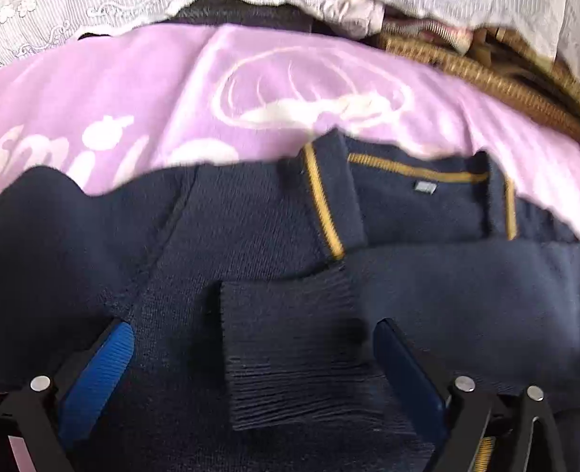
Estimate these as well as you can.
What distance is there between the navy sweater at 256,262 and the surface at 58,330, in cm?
9.5 centimetres.
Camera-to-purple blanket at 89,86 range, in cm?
19.6 centimetres.
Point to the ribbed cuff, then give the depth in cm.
293,348, 10.9 centimetres
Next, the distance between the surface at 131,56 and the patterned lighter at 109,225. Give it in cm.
No patterned lighter visible.
